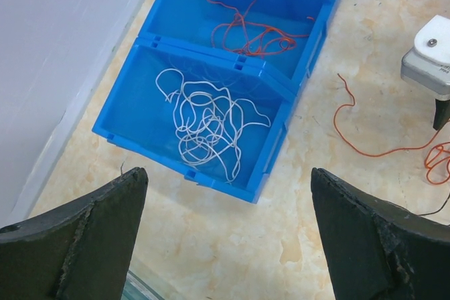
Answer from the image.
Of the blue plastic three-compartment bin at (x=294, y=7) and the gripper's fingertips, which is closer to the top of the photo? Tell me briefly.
The blue plastic three-compartment bin at (x=294, y=7) is closer to the top edge than the gripper's fingertips.

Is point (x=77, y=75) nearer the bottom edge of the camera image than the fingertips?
No.

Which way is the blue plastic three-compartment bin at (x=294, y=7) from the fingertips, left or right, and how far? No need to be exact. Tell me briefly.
10 centimetres to the right, roughly.

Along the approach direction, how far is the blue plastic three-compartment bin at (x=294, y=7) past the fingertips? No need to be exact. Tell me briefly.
About 35 centimetres, forward only.

